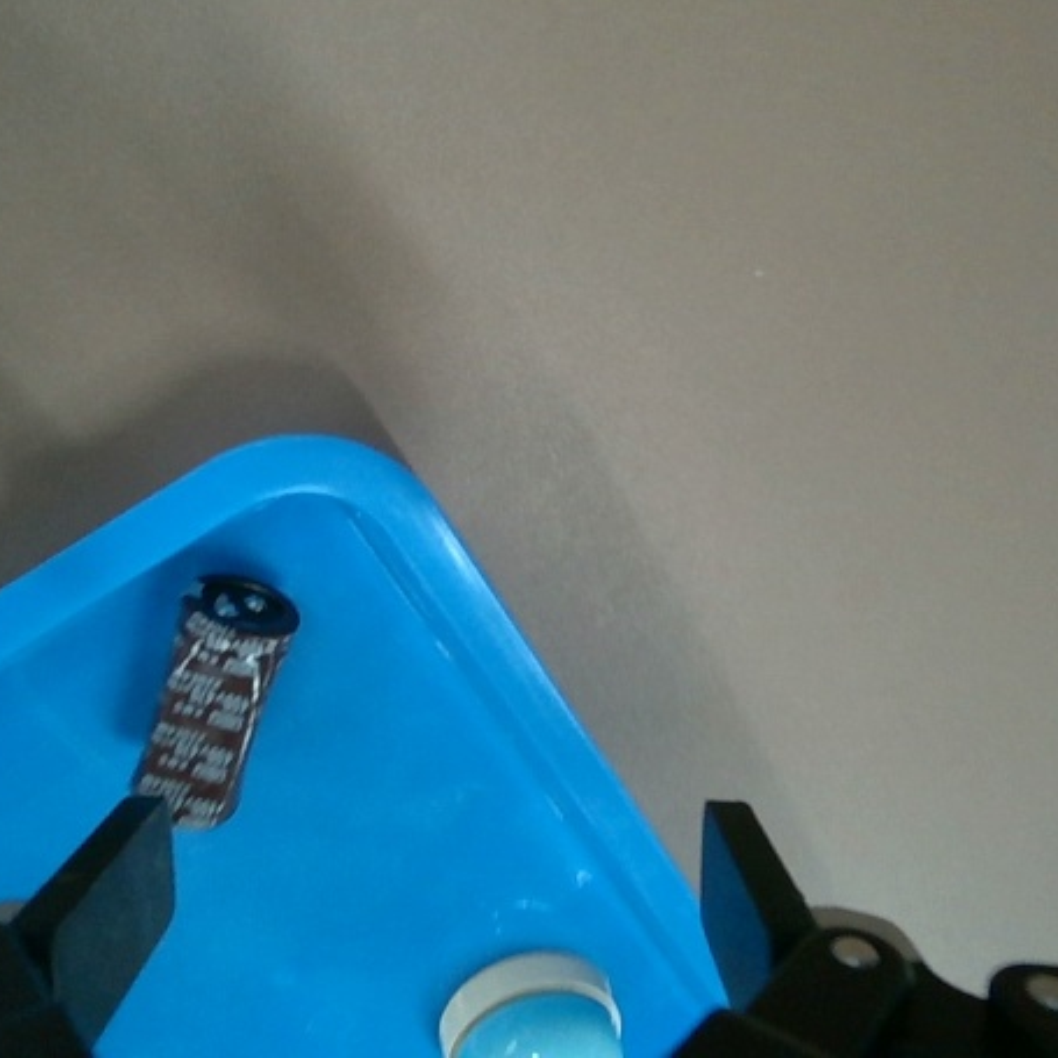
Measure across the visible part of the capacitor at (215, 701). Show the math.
Physical size ≈ 2.4 cm
Edges: (167, 685), (259, 717)
Size in pixels = √((259 − 167)² + (717 − 685)²) = 97 px
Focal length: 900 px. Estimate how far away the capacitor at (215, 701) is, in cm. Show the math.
Depth = focal length × physical size / size in pixels = 900 × 2.4 / 97 = 22.3 cm
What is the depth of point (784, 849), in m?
0.323
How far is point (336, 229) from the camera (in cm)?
21.3
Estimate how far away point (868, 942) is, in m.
0.104
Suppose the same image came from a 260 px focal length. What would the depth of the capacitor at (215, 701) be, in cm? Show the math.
Depth = focal length × physical size / size in pixels = 260 × 2.4 / 97 = 6.4 cm
